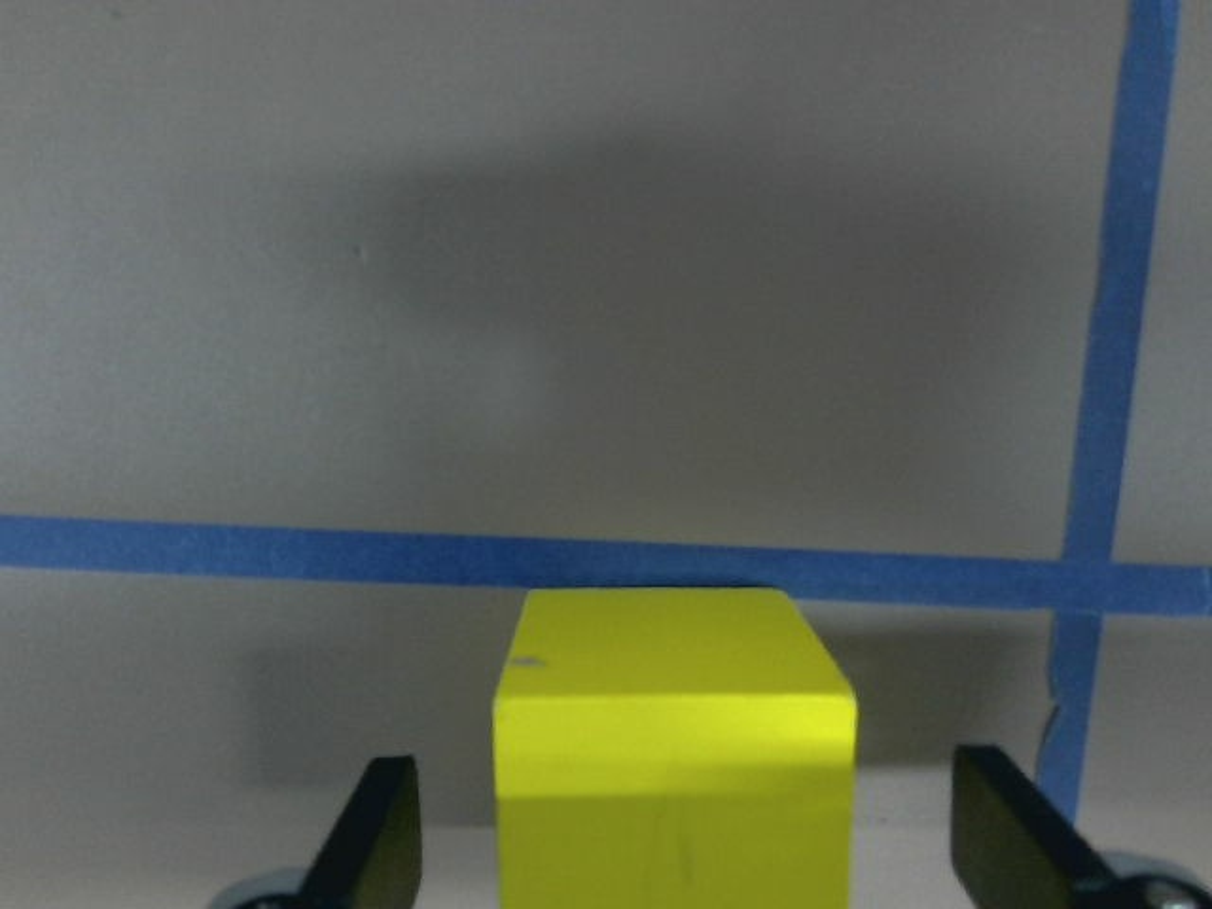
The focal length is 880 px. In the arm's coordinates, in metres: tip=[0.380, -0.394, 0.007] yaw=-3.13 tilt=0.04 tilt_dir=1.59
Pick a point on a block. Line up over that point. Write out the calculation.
Block: at (675, 724)
Where the gripper would land: (674, 743)
Gap right in the image ≈ -0.004 m
Gap up in the image ≈ 0.028 m
Image right, in the arm's axes = (cos(yaw), sin(yaw)) = (cos(-3.13), sin(-3.13)) = (-1.000, -0.012)
Image up, in the arm's axes = (-sin(yaw), cos(yaw)) = (0.012, -1.000)
Move = gap right · image right + gap up · image up = -0.004 · (-1.000, -0.012) + 0.028 · (0.012, -1.000) = (0.004, -0.028) m
Target = tip + move = (0.380, -0.394) + (0.004, -0.028) = (0.384, -0.422) m
Distance to move = √(0.004² + (-0.028)²) = 0.028 m
Lined up before the move (within 0.02 m)? 0.028 ≥ 0.02, so no
